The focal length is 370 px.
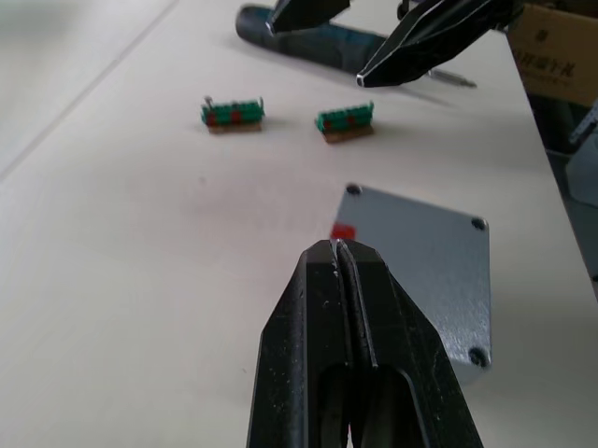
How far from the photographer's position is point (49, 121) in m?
0.284

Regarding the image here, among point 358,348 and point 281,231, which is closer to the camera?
point 358,348

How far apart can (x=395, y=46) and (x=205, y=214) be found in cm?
15.3

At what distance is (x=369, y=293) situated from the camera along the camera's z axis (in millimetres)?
68

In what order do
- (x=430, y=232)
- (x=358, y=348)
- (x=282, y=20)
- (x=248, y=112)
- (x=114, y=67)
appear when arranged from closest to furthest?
(x=358, y=348) → (x=430, y=232) → (x=282, y=20) → (x=248, y=112) → (x=114, y=67)

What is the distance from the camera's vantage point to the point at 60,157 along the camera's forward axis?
26.1 centimetres

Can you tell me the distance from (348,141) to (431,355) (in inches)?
9.99

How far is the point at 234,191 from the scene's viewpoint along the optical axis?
0.255 m

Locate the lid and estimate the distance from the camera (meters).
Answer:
(432,257), 0.166 meters

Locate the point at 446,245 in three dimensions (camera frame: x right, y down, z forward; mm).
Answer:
(68, 10, 172)

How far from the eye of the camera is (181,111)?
30.2 centimetres

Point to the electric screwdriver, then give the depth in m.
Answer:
[312,42], 0.343 m

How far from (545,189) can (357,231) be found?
0.204 metres

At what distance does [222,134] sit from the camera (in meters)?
0.289

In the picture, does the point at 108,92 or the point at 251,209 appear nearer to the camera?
the point at 251,209

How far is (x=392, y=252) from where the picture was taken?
16.5cm

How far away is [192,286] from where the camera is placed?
207 mm

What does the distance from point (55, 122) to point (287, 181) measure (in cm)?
19.0

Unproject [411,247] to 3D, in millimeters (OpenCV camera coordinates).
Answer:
(50, 11, 168)
